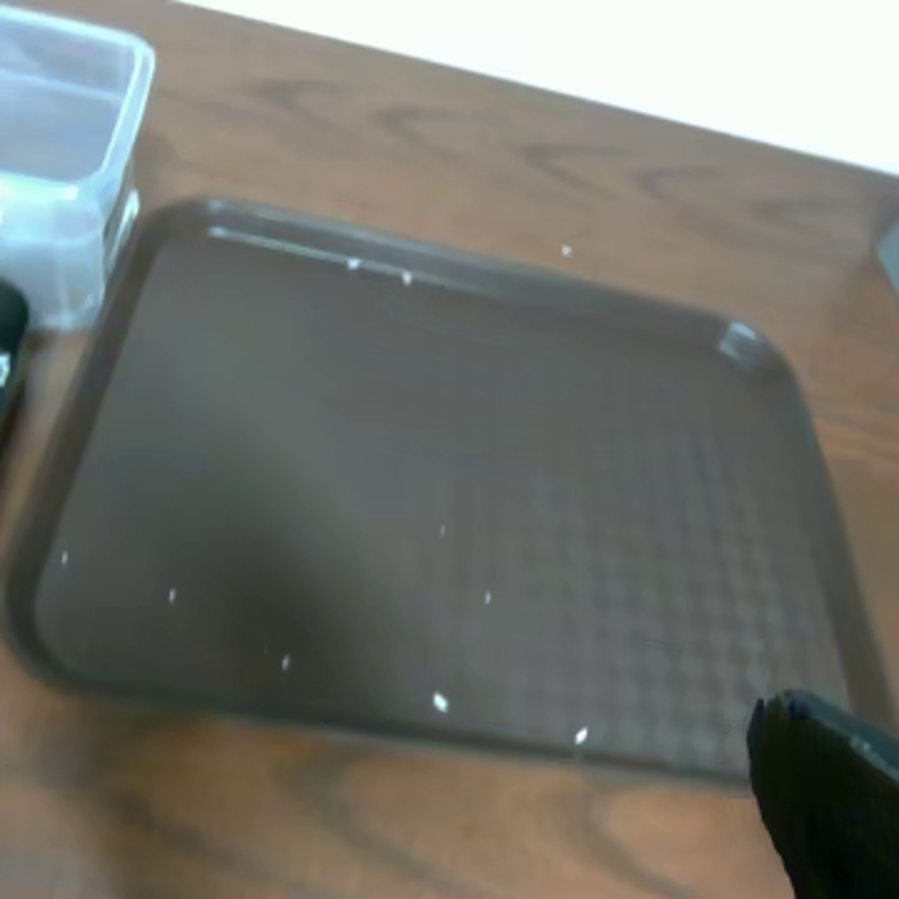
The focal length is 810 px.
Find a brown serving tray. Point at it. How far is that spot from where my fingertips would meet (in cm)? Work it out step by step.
Where the fingertips would meet: at (362, 738), depth: about 9.5 cm
Brown serving tray: at (433, 508), depth: about 40.2 cm
Ahead = object depth - fingertip depth = 40.2 - 9.5 = 30.7 cm
Right of the fingertips: about 3.2 cm
Down from the fingertips: about -0.6 cm
Distance = sqrt(ahead^2 + right^2 + down^2) = sqrt(30.7^2 + 3.2^2 + (-0.6)^2) = 30.9 cm
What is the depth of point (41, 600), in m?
0.335
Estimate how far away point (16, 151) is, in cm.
46.2
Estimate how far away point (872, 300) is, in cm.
59.5
